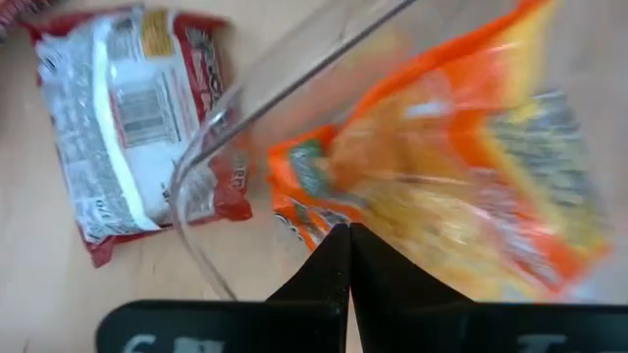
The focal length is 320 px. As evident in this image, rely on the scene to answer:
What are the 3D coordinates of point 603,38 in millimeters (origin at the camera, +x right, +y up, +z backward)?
(167, 82, -183)

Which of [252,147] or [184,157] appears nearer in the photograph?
[184,157]

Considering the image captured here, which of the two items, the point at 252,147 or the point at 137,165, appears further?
the point at 252,147

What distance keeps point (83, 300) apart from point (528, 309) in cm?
26.6

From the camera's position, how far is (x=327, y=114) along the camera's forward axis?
194 mm

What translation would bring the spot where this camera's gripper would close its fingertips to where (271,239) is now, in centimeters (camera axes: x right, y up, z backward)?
(-3.9, -2.0, -9.4)

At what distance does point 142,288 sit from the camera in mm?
212

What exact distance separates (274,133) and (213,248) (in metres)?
0.09

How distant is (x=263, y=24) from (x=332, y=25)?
41 millimetres

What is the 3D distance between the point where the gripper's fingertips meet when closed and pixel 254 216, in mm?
105

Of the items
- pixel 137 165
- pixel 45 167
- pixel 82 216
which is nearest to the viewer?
pixel 137 165

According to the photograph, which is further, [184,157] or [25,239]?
[25,239]

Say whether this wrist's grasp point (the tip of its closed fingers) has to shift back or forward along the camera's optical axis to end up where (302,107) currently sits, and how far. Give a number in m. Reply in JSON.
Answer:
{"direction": "forward", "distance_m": 0.084}

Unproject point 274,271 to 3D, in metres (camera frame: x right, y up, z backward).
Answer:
(-0.028, -0.059, -0.206)

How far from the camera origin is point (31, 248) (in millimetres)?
213

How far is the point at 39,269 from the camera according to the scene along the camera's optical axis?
21.4cm

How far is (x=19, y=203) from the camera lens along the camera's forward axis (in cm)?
21.0

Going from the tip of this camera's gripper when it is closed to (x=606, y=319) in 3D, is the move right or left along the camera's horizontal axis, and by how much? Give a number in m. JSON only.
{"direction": "right", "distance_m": 0.022}

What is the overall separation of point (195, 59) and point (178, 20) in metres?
0.02

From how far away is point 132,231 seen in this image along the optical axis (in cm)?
17.7

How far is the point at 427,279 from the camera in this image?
6.6 cm

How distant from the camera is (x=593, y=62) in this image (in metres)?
0.18

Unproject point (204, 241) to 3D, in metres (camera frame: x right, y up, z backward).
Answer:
(-0.073, -0.040, -0.206)

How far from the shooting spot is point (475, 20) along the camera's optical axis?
7.27 inches

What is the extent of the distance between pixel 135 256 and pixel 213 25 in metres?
0.15

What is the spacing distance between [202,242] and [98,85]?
0.11 m

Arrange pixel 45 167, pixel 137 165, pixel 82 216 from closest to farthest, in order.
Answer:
1. pixel 137 165
2. pixel 82 216
3. pixel 45 167
